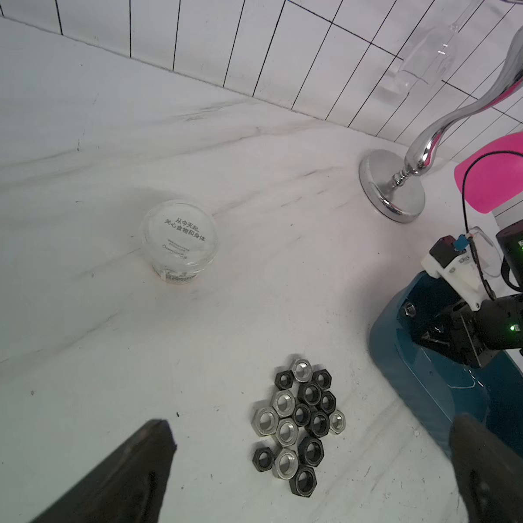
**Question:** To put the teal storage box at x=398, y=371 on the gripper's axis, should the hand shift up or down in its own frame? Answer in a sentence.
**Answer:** In the end effector's frame, pointing straight at the teal storage box at x=398, y=371 requires the gripper to move down.

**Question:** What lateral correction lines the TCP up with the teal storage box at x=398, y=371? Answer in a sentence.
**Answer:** Relative to the jaws, the side-to-side position of the teal storage box at x=398, y=371 is 11.6 cm right.

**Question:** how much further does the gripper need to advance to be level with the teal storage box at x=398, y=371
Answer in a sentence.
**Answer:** The remaining forward travel before the fingers are even with the teal storage box at x=398, y=371 is 19.8 cm.

